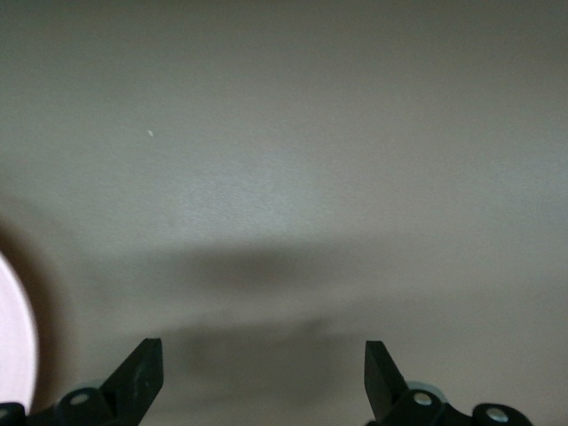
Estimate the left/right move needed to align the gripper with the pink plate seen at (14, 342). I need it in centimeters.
left by 13.9
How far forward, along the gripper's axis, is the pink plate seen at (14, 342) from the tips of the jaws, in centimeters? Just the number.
2.2
